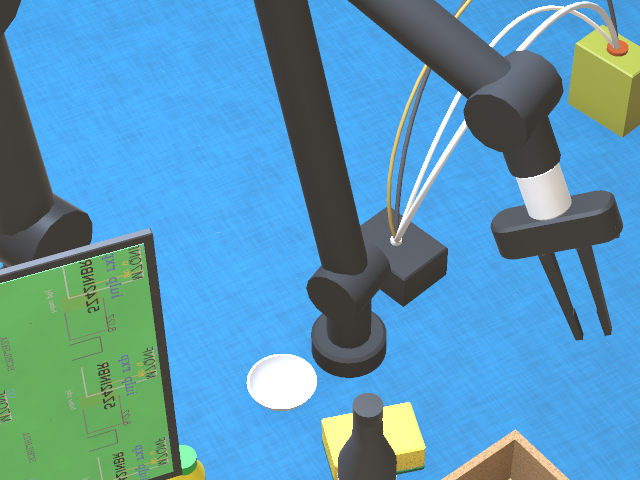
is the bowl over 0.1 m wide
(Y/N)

N

